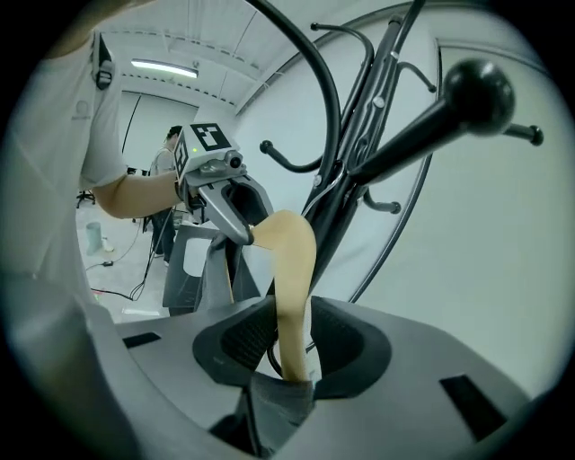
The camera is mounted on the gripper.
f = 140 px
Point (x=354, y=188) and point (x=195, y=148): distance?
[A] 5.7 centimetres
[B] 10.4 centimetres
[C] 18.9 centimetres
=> [C] 18.9 centimetres
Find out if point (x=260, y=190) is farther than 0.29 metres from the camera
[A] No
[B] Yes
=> [A] No
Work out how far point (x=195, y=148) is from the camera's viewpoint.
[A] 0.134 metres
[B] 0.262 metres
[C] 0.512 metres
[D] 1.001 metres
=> [A] 0.134 metres
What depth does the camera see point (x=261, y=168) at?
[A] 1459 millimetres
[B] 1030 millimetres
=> [B] 1030 millimetres
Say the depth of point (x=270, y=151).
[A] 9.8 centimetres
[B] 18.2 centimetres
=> [B] 18.2 centimetres
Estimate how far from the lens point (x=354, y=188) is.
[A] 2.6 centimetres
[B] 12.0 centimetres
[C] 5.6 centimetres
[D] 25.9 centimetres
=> [B] 12.0 centimetres
